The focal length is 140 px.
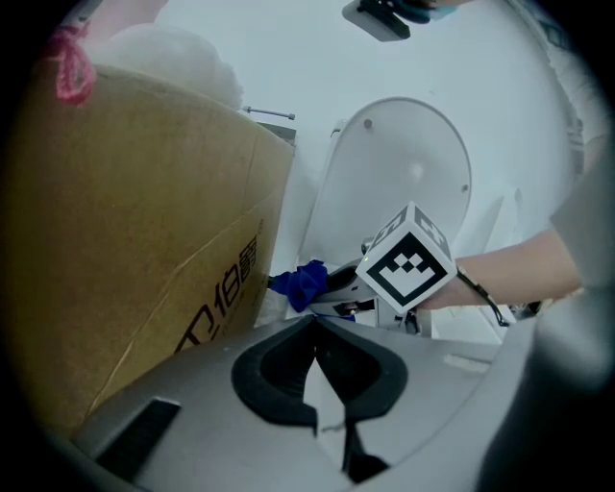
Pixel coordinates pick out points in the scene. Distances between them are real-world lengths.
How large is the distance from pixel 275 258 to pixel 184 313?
0.541 metres

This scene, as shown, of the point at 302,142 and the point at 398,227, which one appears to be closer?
the point at 398,227

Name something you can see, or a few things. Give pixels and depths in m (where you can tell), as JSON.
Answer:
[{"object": "tall cardboard box", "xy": [143, 239]}, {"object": "raised toilet lid", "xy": [405, 184], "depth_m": 0.244}, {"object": "cloth", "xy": [300, 283], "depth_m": 0.207}]

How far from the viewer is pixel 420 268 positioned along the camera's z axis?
0.323 feet

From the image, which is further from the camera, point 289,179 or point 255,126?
point 289,179

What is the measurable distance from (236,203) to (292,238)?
420 millimetres

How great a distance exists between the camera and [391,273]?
4.43 inches

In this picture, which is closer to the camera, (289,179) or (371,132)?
(371,132)

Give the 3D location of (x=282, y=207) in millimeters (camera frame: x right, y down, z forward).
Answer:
(-100, -144, 527)

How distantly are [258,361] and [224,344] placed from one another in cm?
2.6

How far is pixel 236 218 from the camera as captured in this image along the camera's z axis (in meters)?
0.192

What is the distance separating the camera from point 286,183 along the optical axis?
485 mm

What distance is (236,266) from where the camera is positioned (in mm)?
235

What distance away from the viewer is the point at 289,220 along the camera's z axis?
1.825 ft

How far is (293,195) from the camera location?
0.509 m

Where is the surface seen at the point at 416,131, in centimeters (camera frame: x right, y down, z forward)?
(20.5, -21.9, 19.5)

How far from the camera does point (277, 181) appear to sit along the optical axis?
13.59 inches

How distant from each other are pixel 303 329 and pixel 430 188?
0.351 meters
